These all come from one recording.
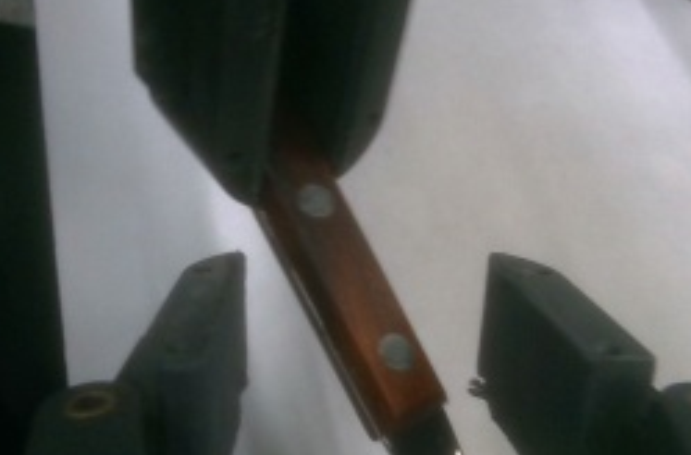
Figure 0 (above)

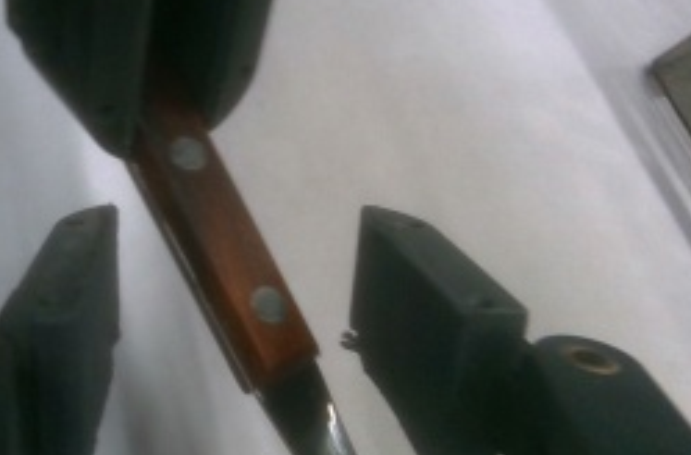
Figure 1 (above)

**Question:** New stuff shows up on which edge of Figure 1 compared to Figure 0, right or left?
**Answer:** right

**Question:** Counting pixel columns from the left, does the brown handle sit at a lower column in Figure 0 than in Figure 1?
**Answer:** no

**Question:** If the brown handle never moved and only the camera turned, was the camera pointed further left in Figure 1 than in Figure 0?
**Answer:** no

